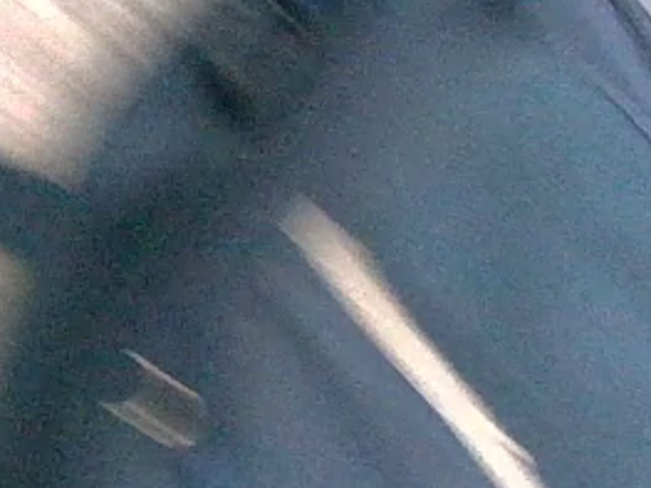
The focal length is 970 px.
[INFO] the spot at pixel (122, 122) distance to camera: 296 millimeters
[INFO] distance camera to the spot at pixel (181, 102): 301 millimeters
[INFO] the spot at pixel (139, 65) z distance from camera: 310 millimeters
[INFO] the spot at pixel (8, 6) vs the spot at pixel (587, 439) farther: The spot at pixel (8, 6)
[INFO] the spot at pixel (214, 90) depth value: 304 millimeters
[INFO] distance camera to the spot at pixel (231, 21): 319 millimeters
